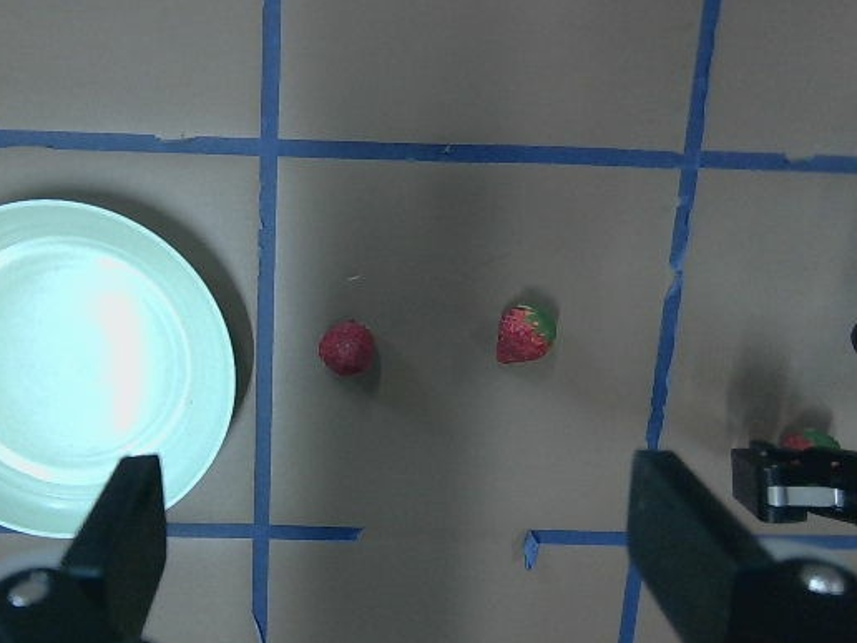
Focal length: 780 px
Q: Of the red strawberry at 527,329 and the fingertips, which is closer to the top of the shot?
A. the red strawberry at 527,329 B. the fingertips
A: A.
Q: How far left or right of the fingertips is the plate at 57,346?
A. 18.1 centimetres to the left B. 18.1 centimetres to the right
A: A.
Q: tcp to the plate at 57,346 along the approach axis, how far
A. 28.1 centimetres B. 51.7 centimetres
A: A.
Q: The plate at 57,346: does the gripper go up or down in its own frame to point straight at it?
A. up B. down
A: B.
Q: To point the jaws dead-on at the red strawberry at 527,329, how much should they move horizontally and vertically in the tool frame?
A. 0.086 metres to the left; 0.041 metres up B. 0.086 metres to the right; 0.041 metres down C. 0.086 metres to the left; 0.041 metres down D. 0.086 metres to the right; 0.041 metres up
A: B.
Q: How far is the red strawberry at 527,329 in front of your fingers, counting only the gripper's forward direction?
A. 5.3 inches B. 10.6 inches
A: B.
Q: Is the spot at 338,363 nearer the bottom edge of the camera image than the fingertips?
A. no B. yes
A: A.
